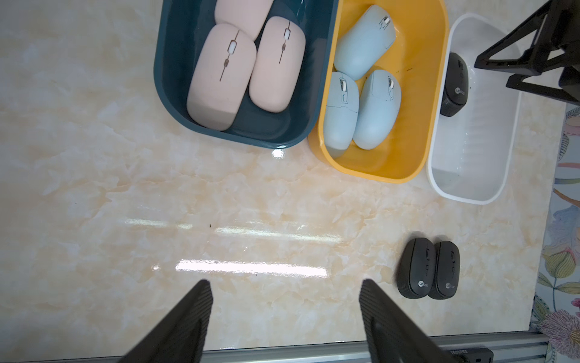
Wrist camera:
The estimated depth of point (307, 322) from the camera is 0.310 metres.
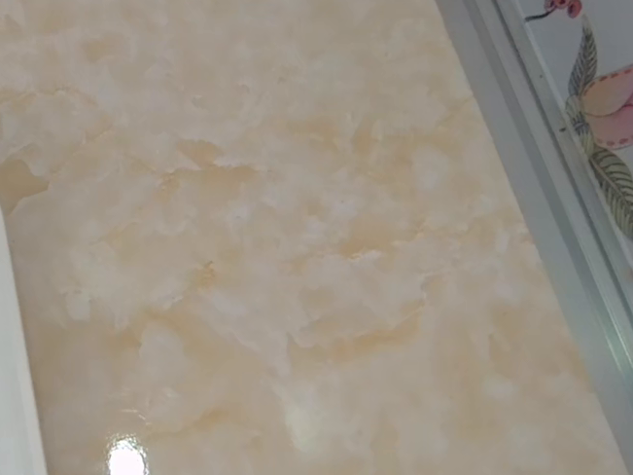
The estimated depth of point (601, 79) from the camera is 0.502 metres.
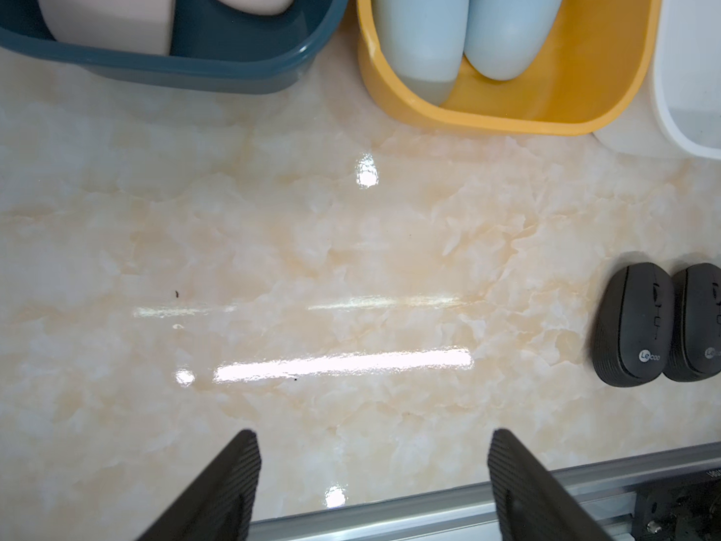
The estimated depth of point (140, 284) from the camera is 0.207 metres.
